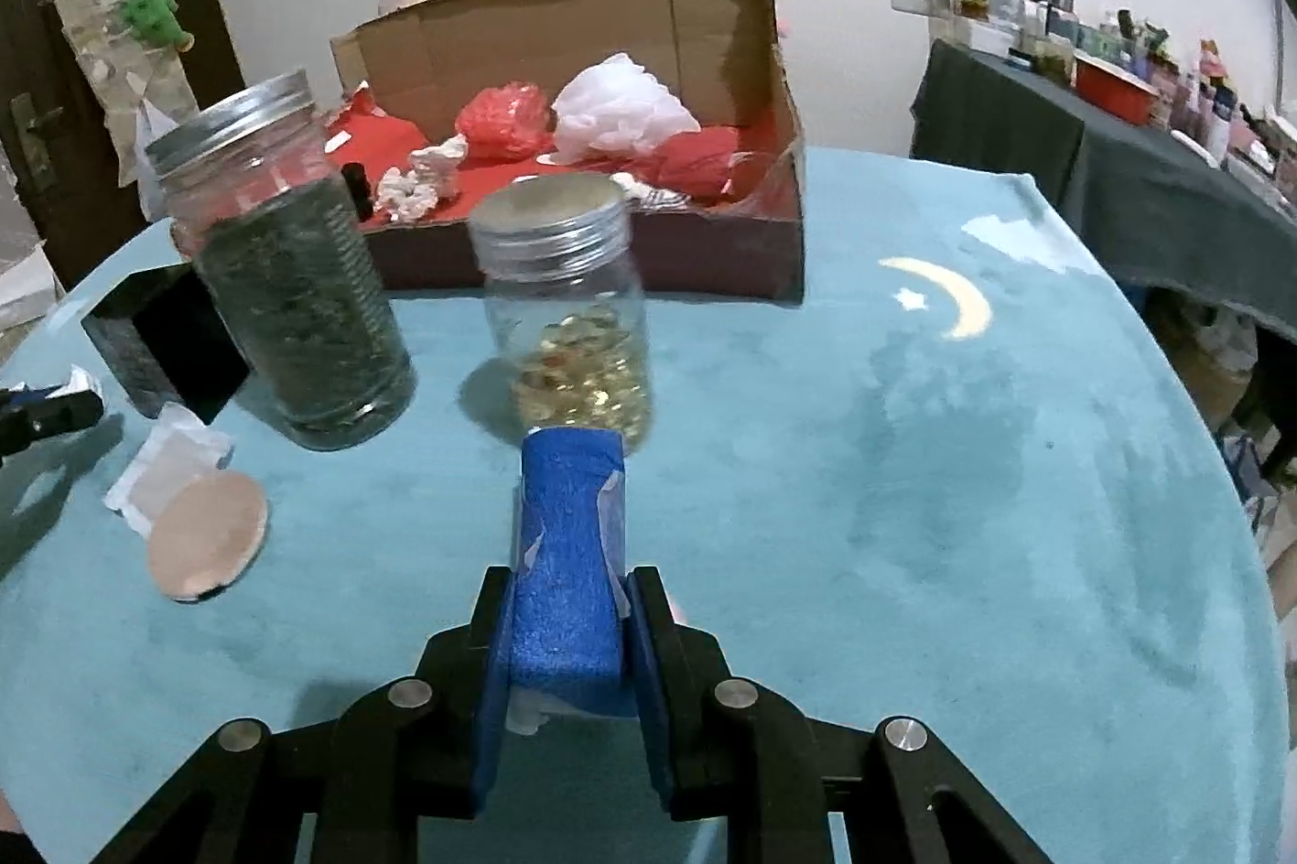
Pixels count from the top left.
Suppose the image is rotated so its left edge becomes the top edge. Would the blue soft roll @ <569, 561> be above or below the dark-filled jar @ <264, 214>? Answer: below
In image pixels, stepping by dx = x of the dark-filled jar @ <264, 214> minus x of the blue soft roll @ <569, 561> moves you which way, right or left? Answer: left
